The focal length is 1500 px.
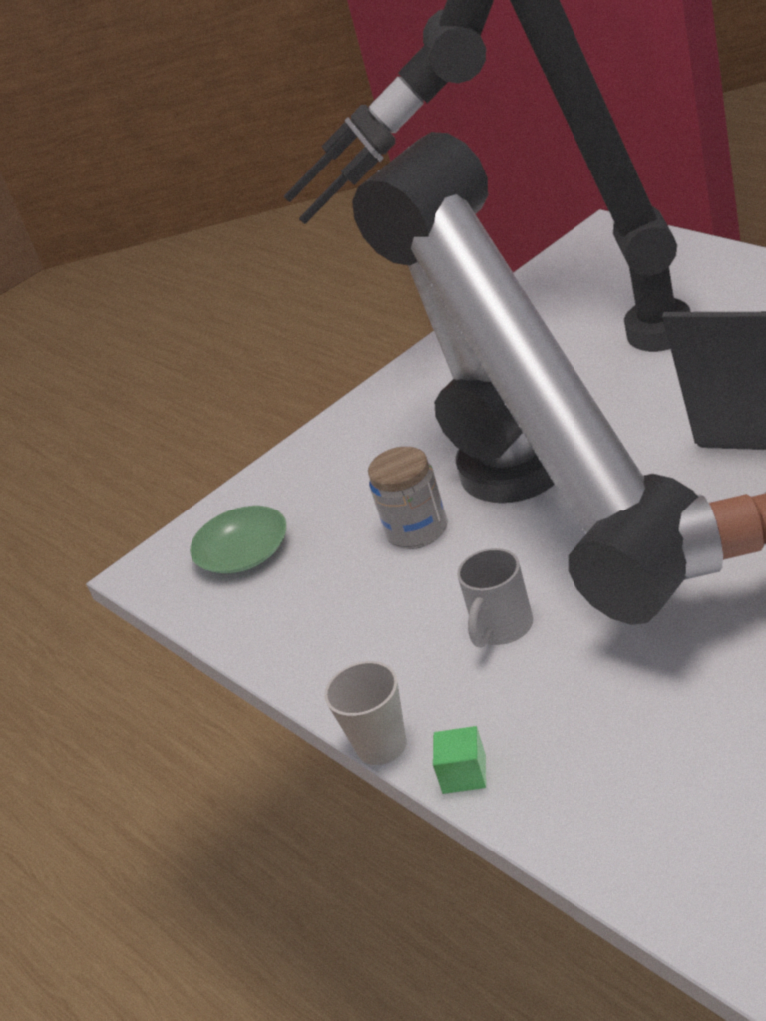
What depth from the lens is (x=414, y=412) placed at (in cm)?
201.1

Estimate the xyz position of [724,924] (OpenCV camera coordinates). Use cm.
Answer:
(29.1, 35.2, 127.5)

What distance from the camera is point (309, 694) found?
162.9cm

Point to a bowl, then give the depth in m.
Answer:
(238, 538), 1.878 m

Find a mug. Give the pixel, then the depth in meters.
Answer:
[498,604], 1.580 meters

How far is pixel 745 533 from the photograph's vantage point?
1471mm

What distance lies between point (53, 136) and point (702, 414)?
2831mm

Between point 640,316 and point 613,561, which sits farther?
point 640,316

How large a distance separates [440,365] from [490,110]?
0.94 metres

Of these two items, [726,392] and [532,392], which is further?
[726,392]

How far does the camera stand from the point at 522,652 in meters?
1.60

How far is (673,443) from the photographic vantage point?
181.6 cm

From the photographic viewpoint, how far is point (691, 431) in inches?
69.92

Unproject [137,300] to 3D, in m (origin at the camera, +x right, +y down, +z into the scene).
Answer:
(-0.662, -0.565, 4.036)

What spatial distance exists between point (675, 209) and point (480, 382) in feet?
3.46

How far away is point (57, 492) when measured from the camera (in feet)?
11.10

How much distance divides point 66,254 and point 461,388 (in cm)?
283.8

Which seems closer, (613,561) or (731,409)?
(613,561)

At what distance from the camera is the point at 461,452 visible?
6.072 ft
